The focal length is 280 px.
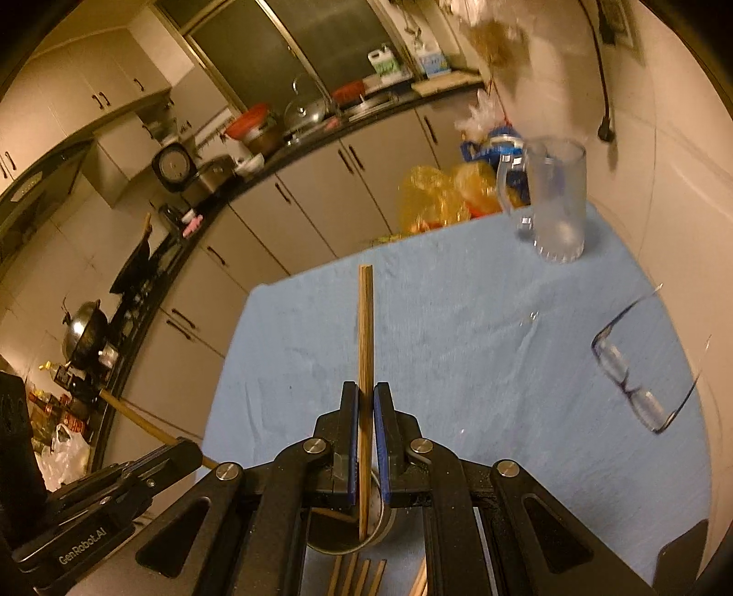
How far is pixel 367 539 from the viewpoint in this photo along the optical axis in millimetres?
144

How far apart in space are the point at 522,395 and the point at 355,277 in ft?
1.019

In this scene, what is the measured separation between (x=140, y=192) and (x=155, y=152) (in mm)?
294

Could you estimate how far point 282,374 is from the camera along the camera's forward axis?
0.401m

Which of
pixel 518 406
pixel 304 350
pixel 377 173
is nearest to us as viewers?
pixel 518 406

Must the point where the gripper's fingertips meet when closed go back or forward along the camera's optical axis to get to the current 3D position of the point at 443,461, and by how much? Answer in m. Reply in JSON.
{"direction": "back", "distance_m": 0.057}

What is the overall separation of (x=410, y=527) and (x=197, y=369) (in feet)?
3.471

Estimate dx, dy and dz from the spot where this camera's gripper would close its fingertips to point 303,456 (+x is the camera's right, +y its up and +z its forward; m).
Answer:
(-0.018, -0.005, -0.055)

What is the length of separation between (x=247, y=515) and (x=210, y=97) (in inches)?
81.52

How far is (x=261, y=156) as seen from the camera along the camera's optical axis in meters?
1.204

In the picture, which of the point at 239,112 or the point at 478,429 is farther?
the point at 239,112

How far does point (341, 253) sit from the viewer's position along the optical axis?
1606 mm

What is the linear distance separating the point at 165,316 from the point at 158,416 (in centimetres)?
38.4

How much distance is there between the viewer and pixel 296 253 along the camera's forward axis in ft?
5.330

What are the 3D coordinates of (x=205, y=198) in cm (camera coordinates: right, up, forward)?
(-84.8, 64.3, 126.6)

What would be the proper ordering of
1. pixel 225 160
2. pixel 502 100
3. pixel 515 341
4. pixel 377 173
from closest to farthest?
1. pixel 515 341
2. pixel 502 100
3. pixel 377 173
4. pixel 225 160

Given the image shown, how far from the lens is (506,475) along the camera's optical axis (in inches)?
2.44

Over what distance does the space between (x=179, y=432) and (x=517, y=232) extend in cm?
116.4

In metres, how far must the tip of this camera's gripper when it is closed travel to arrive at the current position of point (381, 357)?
0.216

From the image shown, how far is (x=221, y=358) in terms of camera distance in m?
1.130

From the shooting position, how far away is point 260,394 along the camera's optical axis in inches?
15.60

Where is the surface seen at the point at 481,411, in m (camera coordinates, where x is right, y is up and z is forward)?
(0.120, -0.094, 0.250)

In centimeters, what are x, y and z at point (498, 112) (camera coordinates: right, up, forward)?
(49.4, 73.8, 72.4)

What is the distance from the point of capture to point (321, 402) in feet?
1.121

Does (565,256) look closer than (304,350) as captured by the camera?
Yes

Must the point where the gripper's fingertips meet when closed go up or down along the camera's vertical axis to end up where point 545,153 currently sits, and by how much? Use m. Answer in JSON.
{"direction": "up", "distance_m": 0.214}

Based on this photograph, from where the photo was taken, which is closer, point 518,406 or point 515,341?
point 518,406
